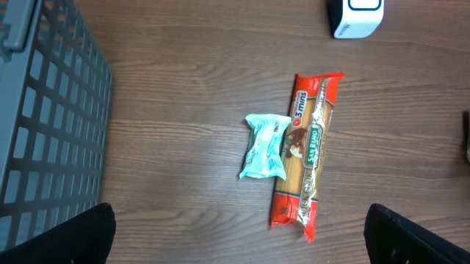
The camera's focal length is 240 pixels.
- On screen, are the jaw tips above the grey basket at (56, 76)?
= no
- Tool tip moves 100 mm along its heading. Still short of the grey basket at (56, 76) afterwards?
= yes
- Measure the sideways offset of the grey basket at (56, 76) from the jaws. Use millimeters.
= left: 195
